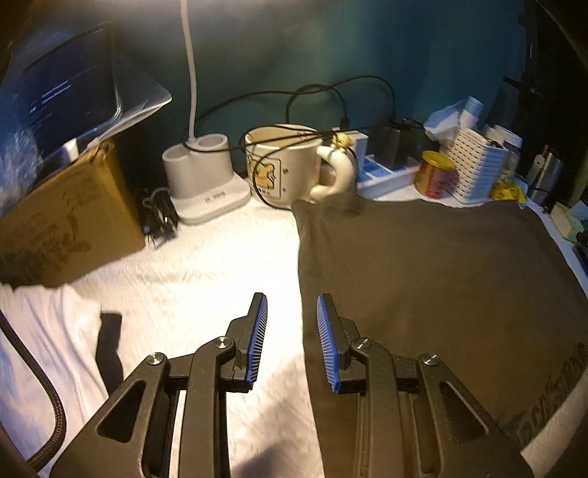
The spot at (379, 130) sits 281 mm from the camera.
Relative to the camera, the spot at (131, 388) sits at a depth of 48 mm.
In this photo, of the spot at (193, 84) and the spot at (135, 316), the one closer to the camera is the spot at (135, 316).
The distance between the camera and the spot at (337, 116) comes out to 262 mm.
